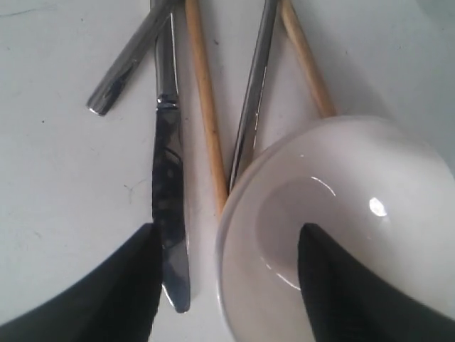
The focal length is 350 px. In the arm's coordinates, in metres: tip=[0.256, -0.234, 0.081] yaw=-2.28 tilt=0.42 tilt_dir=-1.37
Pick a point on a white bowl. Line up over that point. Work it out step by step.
White bowl: pixel (352, 176)
Where the gripper would land: (221, 238)
Gap right in the picture ≈ 0.070 m
Gap up in the picture ≈ 0.020 m
Picture right, in the arm's axes = (cos(yaw), sin(yaw)) = (cos(-2.28), sin(-2.28)) = (-0.651, -0.759)
Picture up, in the arm's axes = (-sin(yaw), cos(yaw)) = (0.759, -0.651)
Move = gap right × picture right + gap up × picture up = 0.070 × (-0.651, -0.759) + 0.020 × (0.759, -0.651) = (-0.030, -0.066) m
Target = tip + move = (0.256, -0.234) + (-0.030, -0.066) = (0.226, -0.300) m
Length of the move = √((-0.030)² + (-0.066)²) = 0.072 m
Lined up before the move (within 0.02 m)? 0.072 ≥ 0.02, so no
